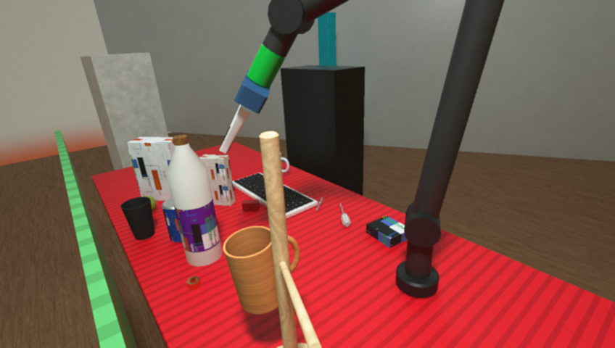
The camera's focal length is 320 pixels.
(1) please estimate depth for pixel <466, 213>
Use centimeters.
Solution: About 231.1 centimeters
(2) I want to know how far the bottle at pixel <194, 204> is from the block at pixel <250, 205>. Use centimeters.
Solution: About 30.5 centimeters
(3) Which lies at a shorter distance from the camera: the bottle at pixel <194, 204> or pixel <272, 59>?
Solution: Pixel <272, 59>
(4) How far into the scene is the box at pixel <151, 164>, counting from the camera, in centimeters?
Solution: About 106.2 centimeters
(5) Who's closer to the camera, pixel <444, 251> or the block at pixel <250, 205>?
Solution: Pixel <444, 251>
